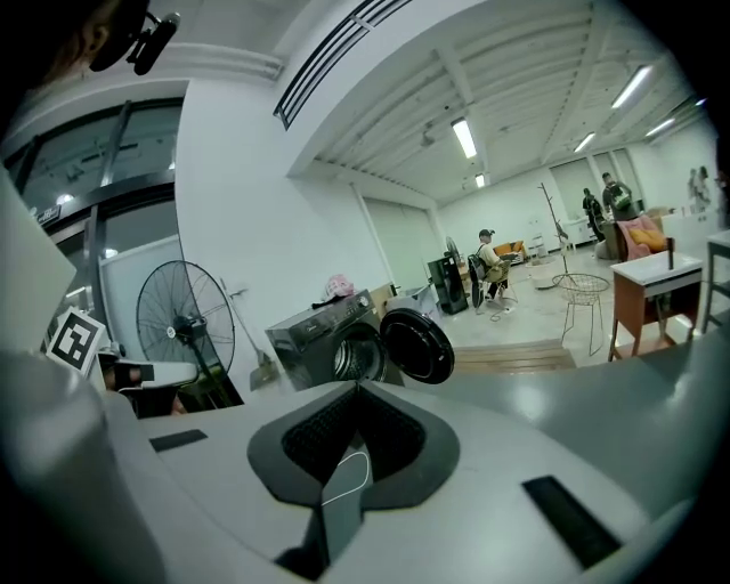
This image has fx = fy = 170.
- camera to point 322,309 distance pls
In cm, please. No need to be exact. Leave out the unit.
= 92
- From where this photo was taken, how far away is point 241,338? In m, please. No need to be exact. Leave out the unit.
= 1.12
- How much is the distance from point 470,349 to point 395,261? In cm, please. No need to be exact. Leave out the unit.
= 195
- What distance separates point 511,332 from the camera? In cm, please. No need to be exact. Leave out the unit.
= 158
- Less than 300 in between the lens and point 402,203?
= yes
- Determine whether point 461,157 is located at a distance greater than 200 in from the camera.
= no
